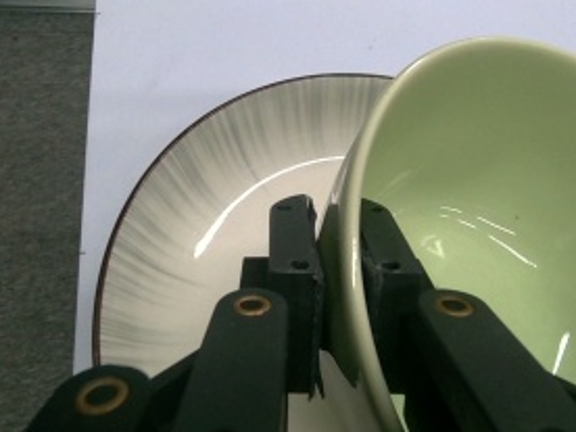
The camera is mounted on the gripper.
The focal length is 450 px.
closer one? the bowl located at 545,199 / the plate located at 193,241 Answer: The nearer one is the bowl.
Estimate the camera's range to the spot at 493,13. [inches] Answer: 11 inches from the camera.
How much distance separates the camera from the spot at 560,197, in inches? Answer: Its depth is about 5 inches.
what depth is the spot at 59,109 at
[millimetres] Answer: Depth: 986 millimetres.
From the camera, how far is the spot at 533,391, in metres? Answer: About 0.05 metres from the camera.
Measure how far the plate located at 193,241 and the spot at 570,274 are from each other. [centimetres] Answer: About 12 centimetres apart.
